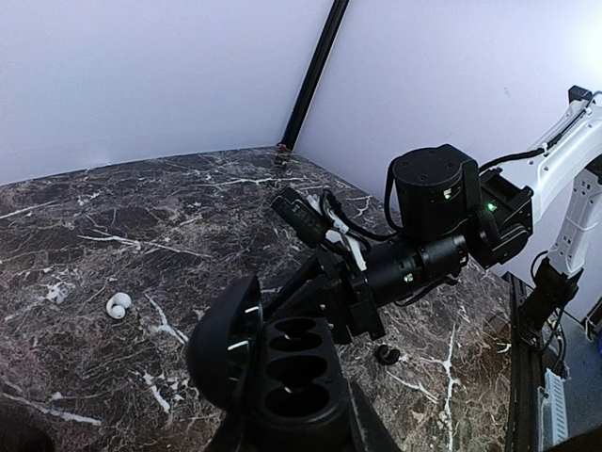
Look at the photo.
Input: Distance of the spot at pixel (142, 294) from camera < 70 cm?
Output: yes
Input: I'd like the distance from the camera to the spot at pixel (98, 414).
Output: about 18.0 cm
Input: Does the spot at pixel (383, 280) or the spot at pixel (226, 401) sit farther from the camera?
Output: the spot at pixel (383, 280)
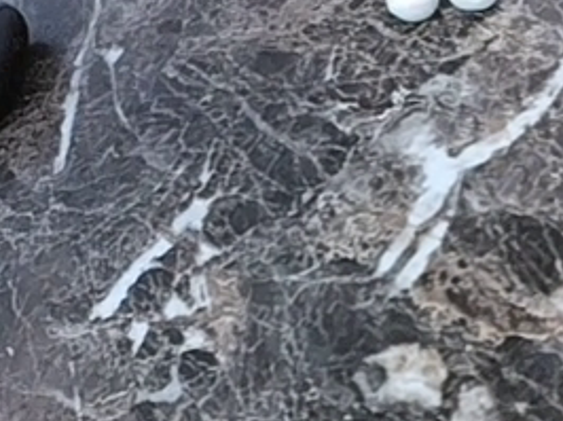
Input: Distance of the spot at pixel (420, 307) from camera < 30 cm?
Output: yes
Input: I'd like the distance from the camera to the spot at pixel (104, 81).
Output: about 21.4 cm
Input: Does the spot at pixel (329, 364) or the spot at pixel (261, 53) sit farther from the camera?
Output: the spot at pixel (261, 53)
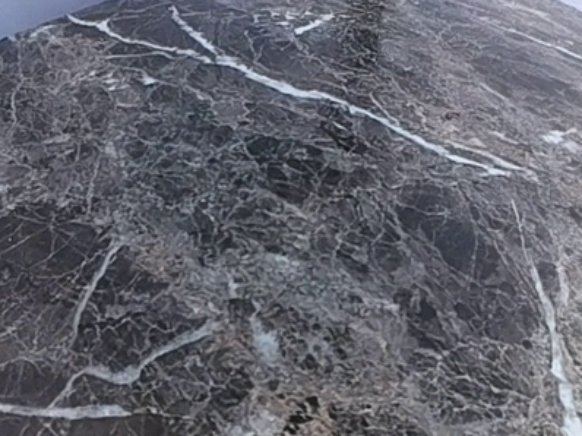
Input: Distance of the spot at pixel (426, 331) from camera < 30 cm?
Output: yes
Input: I'd like the distance from the camera to the spot at pixel (21, 101).
Output: about 21.4 cm
Input: Does the spot at pixel (247, 351) or the spot at pixel (398, 182) sit farther from the camera?
Output: the spot at pixel (398, 182)
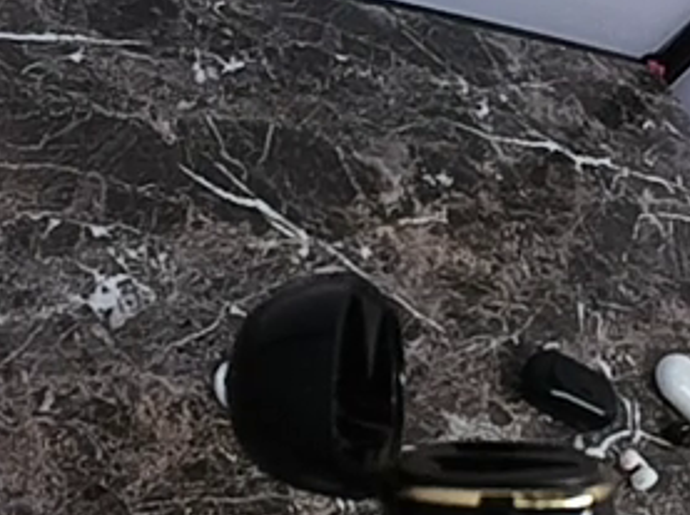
Input: Distance of the spot at pixel (232, 322) from camera < 61 cm?
Output: yes
Input: I'd like the distance from the camera to the spot at pixel (636, 240).
Output: about 65.4 cm
Input: Does the spot at pixel (153, 187) or the spot at pixel (544, 459) sit farther from the camera?
Output: the spot at pixel (153, 187)
